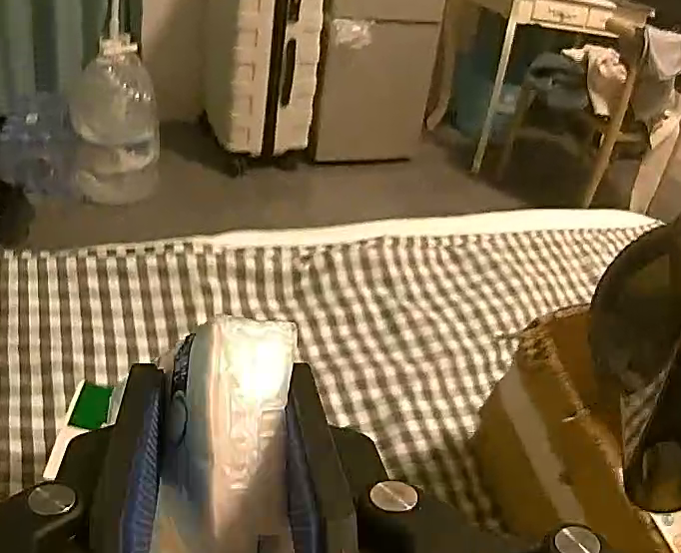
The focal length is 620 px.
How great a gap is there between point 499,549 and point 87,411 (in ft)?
1.125

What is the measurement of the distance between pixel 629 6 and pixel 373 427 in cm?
212.7

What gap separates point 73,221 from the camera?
1.572m

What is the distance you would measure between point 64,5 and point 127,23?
22.8 cm

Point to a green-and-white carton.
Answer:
(91, 411)

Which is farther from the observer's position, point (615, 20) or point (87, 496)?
point (615, 20)

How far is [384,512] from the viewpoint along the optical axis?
0.083 m

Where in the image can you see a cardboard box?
(550, 441)

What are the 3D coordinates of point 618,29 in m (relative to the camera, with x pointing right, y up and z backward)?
(0.842, 0.680, -1.561)

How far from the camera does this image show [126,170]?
63.23 inches

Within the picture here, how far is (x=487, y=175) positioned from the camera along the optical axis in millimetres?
2170

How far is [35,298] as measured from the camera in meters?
0.500

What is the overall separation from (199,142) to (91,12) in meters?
0.591

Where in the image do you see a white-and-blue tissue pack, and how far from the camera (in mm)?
(229, 441), 108 mm

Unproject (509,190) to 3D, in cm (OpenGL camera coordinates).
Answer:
(60.5, 29.1, -210.9)

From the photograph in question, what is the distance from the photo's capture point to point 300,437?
0.339 ft

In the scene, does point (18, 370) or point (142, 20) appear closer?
point (18, 370)

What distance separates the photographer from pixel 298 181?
193.3 centimetres

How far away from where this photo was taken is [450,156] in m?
2.246
